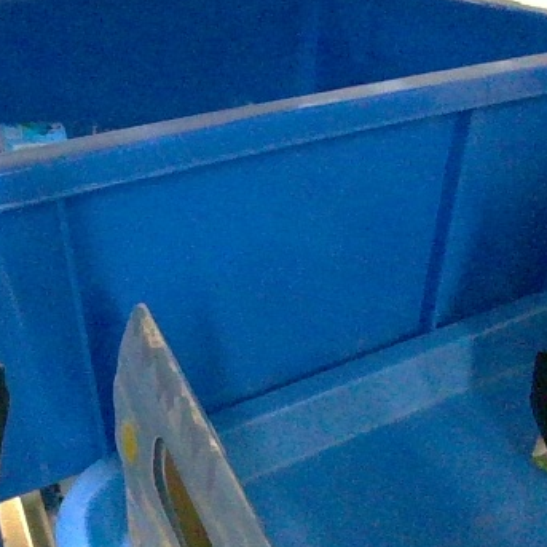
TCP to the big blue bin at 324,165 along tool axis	178mm
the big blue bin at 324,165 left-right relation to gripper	Right
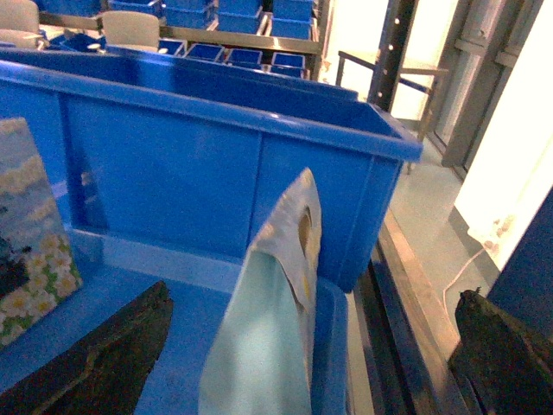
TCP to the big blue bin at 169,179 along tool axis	226mm
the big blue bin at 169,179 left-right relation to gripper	Left
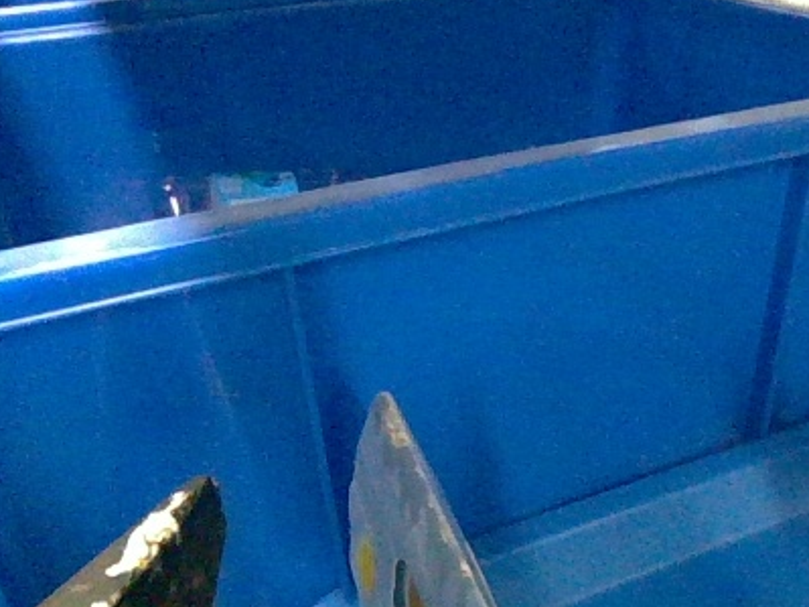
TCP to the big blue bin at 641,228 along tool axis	182mm
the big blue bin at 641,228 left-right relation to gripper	Right
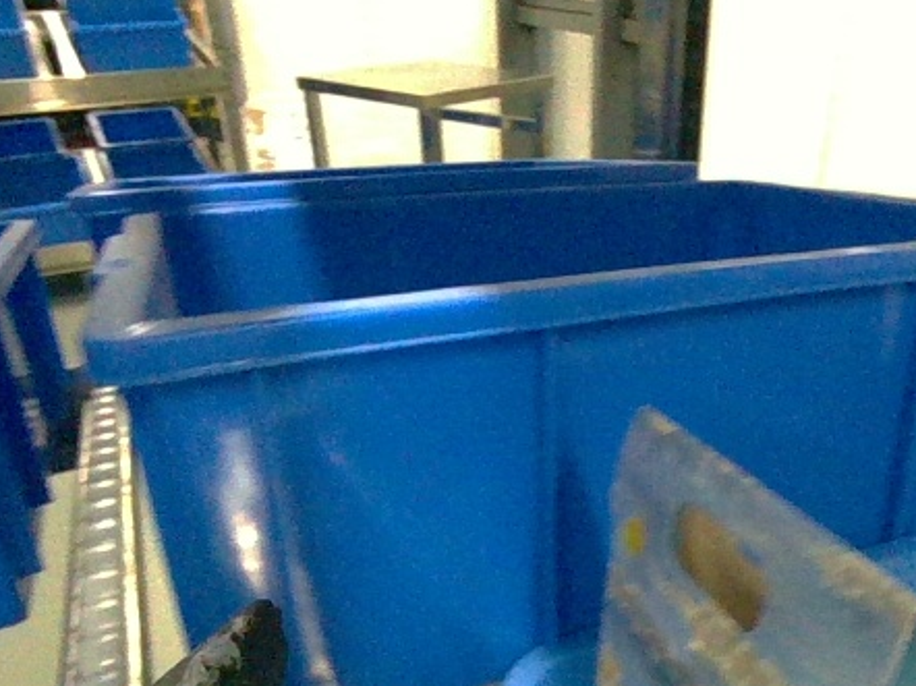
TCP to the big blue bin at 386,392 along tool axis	175mm
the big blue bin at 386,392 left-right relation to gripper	Left
